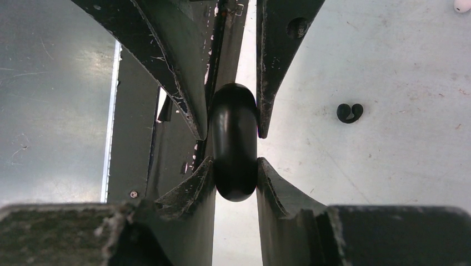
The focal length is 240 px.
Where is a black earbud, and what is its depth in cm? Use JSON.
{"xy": [345, 111], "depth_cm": 25.6}
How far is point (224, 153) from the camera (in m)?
0.123
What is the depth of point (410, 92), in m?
0.252
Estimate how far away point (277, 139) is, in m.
0.284
